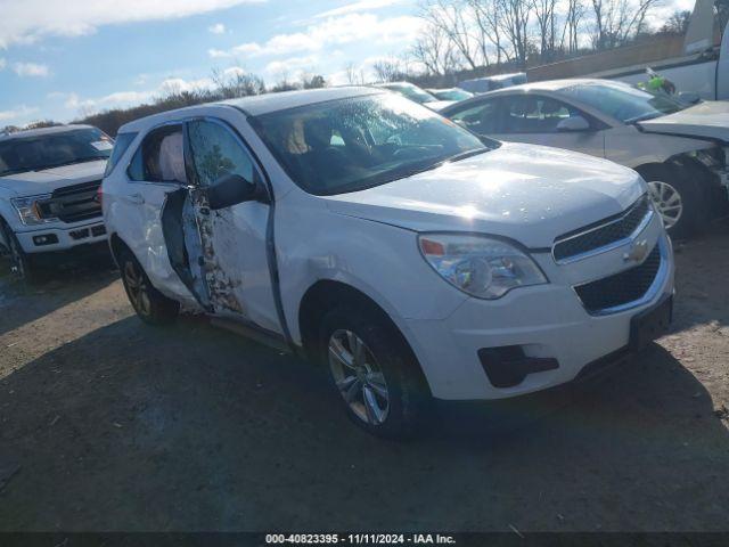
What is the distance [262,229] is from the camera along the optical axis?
144 inches

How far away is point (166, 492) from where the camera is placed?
3289 millimetres

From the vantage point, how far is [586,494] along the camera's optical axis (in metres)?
2.73

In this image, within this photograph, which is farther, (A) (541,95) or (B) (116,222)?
(A) (541,95)

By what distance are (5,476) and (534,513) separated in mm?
3161

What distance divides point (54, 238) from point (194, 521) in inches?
249

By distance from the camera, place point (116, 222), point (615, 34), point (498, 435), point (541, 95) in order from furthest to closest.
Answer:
point (615, 34) → point (541, 95) → point (116, 222) → point (498, 435)

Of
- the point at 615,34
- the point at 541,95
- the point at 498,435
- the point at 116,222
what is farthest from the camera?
the point at 615,34

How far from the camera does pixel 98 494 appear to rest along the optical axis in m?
3.41

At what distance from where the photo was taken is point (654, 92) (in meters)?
6.94

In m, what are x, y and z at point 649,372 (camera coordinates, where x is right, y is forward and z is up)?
(1.69, 3.63, -0.58)

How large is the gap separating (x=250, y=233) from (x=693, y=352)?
282cm

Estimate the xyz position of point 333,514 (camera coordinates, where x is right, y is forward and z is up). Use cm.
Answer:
(-15, 287, -112)

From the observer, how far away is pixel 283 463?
3.35 metres

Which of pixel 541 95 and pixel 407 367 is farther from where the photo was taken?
pixel 541 95

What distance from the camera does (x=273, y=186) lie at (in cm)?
358

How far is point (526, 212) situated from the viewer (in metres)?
2.89

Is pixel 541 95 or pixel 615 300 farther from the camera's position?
pixel 541 95

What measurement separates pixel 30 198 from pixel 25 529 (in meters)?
6.02

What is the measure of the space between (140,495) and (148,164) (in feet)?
9.31

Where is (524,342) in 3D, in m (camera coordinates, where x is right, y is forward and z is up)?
(0.71, 2.71, -0.30)

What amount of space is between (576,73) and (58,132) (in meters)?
13.4

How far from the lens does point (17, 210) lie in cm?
814
